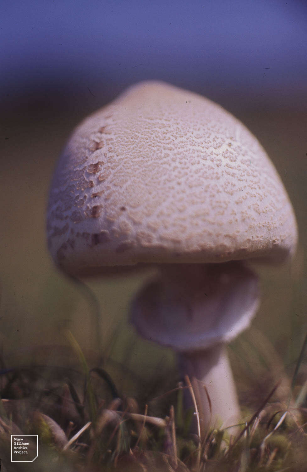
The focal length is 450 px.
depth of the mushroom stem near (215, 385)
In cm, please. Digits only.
15.4
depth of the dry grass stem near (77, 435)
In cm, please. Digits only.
13.2
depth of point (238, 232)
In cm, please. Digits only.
12.1
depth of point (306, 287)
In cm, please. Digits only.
18.0
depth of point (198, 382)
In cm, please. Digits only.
15.4
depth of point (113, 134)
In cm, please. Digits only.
13.2
